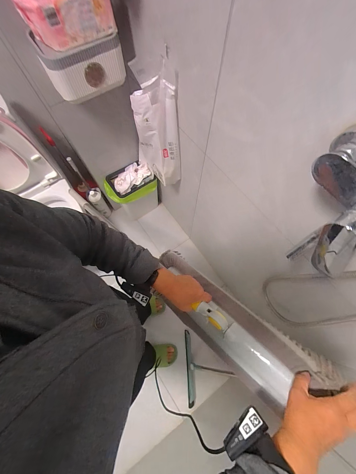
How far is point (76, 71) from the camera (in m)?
0.55
